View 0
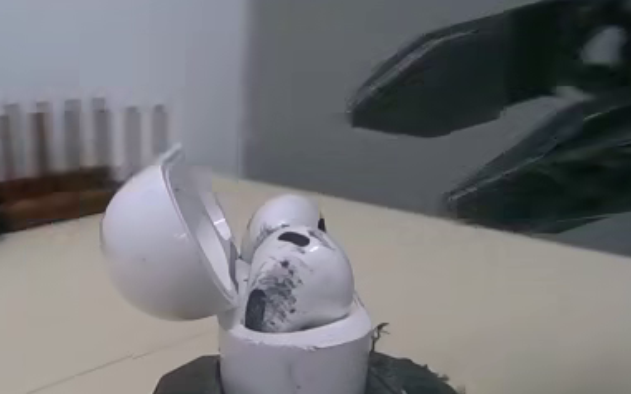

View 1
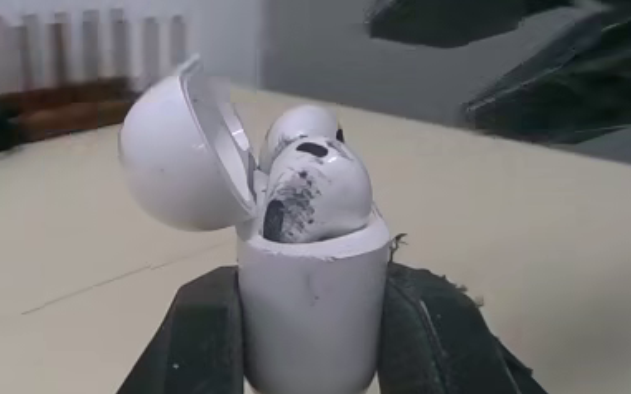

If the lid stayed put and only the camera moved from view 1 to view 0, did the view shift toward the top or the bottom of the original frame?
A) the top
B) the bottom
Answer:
A)
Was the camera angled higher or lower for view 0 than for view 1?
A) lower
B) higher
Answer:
B)
